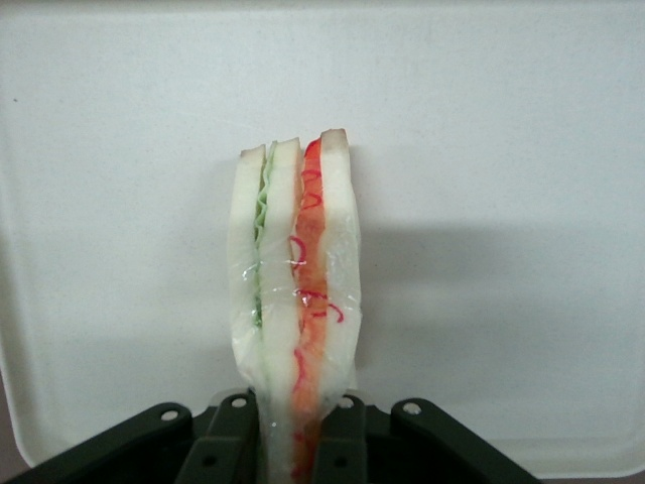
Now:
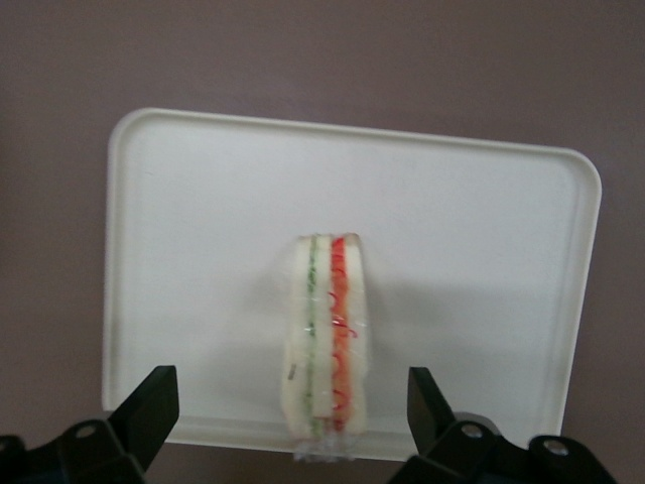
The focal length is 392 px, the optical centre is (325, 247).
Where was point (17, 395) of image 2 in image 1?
out of view
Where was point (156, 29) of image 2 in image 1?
out of view
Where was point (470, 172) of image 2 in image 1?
[520, 42]
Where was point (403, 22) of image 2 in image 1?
out of view
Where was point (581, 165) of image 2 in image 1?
out of view
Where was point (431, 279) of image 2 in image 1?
[470, 219]
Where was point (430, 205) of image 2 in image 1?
[460, 103]
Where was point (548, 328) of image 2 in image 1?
out of view
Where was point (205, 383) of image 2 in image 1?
[159, 401]
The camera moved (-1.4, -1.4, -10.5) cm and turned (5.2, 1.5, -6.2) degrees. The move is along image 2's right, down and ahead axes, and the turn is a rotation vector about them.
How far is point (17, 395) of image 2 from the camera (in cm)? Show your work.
Same point in image 1: out of view, so can't triangulate
Depth by eye ≈ 32.6 cm
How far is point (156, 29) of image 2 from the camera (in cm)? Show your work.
Same point in image 1: out of view, so can't triangulate
Depth by eye ≈ 29.4 cm
